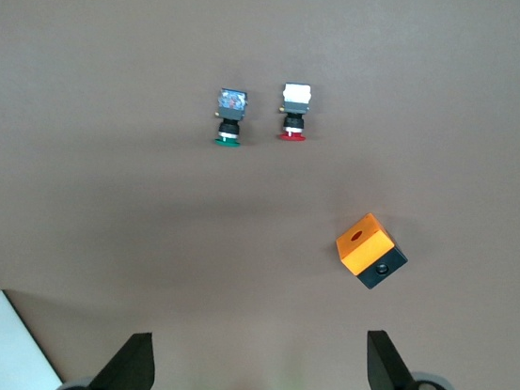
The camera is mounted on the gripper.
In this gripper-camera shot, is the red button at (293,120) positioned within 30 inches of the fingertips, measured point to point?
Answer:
yes
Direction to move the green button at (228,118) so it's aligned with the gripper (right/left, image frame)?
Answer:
right
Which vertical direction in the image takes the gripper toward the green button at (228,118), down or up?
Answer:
up
